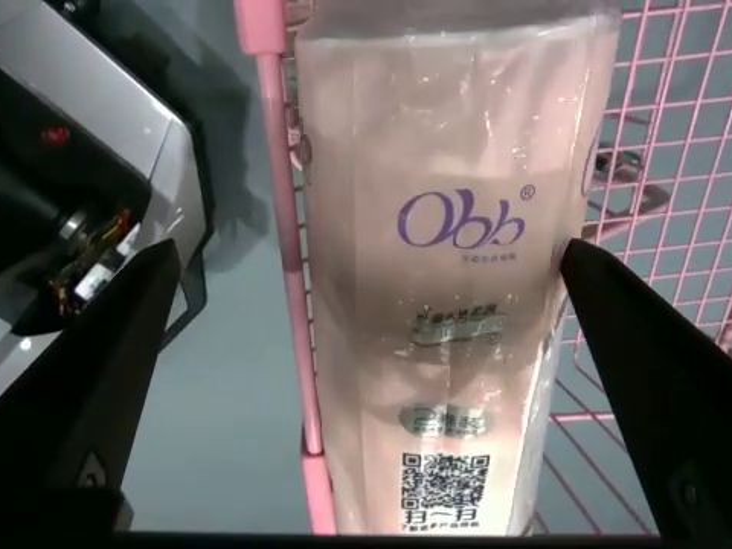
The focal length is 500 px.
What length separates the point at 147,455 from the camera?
105.1cm

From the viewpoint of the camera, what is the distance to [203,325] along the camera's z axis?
2.944 ft

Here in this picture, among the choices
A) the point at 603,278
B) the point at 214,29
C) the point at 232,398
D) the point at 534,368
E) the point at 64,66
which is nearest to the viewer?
the point at 603,278

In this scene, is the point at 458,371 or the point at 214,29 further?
the point at 214,29

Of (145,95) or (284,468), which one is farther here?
(284,468)

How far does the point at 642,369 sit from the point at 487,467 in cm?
7.3

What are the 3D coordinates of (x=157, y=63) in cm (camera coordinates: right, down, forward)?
(-29.3, -29.7, 67.8)

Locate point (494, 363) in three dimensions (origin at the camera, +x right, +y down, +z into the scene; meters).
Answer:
(0.034, 0.024, 0.137)

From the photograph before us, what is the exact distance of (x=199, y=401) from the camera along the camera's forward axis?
0.990 m

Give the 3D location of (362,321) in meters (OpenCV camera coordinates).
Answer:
(-0.002, 0.013, 0.134)

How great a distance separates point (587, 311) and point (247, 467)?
3.685ft

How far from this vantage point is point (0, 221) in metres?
0.612

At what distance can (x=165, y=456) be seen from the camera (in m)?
1.059

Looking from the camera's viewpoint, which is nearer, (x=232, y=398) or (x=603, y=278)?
(x=603, y=278)

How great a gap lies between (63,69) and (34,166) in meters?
0.131

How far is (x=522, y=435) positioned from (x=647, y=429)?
60mm

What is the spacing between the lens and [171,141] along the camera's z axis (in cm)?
58.0

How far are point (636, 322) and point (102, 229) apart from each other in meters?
0.747

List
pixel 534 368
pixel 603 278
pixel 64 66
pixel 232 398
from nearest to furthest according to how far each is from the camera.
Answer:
pixel 603 278 < pixel 534 368 < pixel 64 66 < pixel 232 398

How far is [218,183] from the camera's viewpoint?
0.772 metres

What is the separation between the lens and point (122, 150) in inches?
22.76

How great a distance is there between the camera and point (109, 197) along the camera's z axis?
61.8 centimetres

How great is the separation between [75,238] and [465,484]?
68.0 centimetres
